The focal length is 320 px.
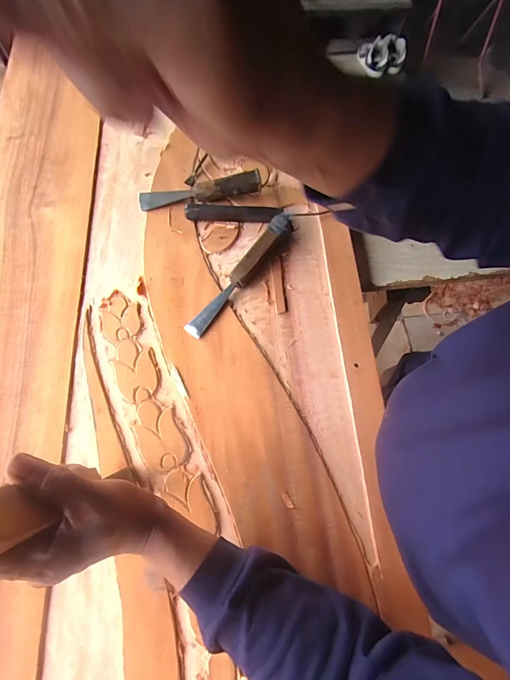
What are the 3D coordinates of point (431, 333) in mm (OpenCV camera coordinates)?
(793, -25, 1497)

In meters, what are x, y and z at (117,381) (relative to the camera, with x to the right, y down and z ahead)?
(-0.181, 0.055, 0.419)

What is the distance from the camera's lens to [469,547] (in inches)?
9.78

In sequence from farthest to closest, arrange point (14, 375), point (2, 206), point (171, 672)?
point (2, 206), point (14, 375), point (171, 672)

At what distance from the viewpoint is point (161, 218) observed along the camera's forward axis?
51.0 centimetres

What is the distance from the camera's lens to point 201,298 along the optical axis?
1.533 ft

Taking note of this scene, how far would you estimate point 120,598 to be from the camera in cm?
33.6

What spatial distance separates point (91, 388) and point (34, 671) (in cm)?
29.4

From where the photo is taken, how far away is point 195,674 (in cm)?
31.7

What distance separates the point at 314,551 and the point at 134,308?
1.253 feet

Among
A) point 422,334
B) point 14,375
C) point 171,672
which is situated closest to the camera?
point 171,672

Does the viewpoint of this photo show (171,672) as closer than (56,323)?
Yes

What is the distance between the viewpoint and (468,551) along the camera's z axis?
0.248 m

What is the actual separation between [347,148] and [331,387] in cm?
31.2

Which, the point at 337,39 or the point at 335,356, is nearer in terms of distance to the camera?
the point at 335,356

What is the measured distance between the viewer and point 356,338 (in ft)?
1.515

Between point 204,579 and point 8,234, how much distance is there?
531 millimetres

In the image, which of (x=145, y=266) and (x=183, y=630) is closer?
(x=183, y=630)

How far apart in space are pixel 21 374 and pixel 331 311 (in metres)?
0.429

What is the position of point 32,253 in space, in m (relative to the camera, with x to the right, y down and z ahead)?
(-0.328, -0.126, 0.471)

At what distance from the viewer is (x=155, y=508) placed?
27.8 cm

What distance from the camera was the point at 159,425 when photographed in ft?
1.323

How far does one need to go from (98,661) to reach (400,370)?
52.8cm
